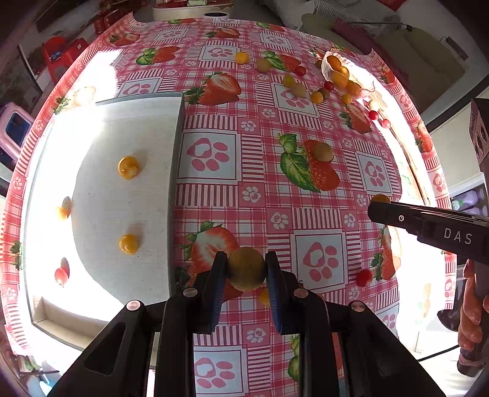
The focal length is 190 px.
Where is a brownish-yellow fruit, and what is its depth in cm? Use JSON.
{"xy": [247, 272], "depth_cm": 10.6}
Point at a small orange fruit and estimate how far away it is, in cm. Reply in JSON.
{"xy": [128, 167], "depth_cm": 16.0}
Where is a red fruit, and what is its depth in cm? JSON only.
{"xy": [221, 81], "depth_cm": 24.1}
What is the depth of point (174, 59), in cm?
24.5
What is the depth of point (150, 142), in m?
0.191
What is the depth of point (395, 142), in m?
0.292
